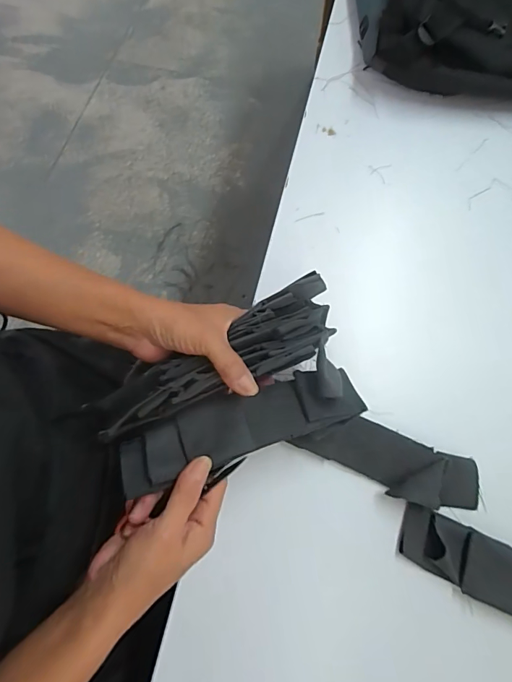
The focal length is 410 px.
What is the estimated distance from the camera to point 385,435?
16.31 inches

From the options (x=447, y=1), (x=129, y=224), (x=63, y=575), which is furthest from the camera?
(x=129, y=224)

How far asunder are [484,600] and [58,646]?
32.0 centimetres

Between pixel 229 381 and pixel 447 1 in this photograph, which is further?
pixel 447 1

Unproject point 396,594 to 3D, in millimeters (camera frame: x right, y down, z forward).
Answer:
(113, 195, 408)

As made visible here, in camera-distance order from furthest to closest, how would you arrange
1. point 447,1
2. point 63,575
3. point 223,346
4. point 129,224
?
1. point 129,224
2. point 447,1
3. point 63,575
4. point 223,346

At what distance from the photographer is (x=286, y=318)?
0.352m

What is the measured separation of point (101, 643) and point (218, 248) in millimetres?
1093

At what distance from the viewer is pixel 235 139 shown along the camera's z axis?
4.569 feet

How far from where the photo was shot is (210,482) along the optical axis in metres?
0.348

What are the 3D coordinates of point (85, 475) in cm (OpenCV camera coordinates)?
(-15.6, 10.9, 40.8)

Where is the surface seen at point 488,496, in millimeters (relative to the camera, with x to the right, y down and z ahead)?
(215, 131, 443)

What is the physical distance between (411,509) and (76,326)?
1.076 feet

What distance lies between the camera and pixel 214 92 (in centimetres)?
145.4

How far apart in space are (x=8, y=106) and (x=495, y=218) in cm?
183.4

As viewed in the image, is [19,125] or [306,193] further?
[19,125]

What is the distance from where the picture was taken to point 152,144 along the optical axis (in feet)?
4.471

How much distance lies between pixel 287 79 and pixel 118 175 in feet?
2.428

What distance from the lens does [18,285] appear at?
0.309m

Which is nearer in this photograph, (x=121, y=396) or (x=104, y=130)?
(x=121, y=396)

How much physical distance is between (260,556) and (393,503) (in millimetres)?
125

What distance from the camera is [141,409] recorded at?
1.083 ft

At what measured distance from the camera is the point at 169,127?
1.421 m
